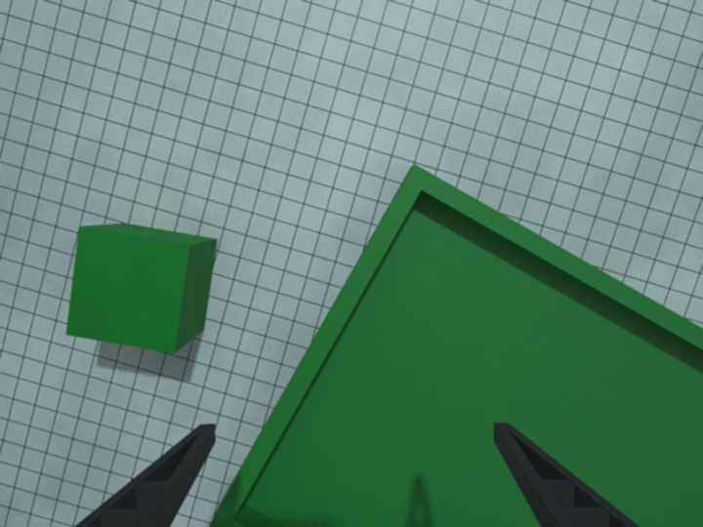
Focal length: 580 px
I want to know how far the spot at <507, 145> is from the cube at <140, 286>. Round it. 15cm
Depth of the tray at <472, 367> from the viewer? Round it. 23cm
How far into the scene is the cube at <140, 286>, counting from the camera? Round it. 20cm
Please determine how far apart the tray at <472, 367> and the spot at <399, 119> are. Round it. 10cm
